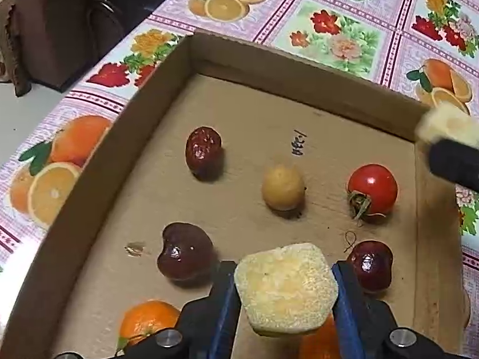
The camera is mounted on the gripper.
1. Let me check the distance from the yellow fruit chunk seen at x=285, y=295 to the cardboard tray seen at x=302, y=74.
~19.0 centimeters
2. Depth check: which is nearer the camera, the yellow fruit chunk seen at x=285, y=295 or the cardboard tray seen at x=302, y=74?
The yellow fruit chunk
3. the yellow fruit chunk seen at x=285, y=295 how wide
~2.9 centimeters
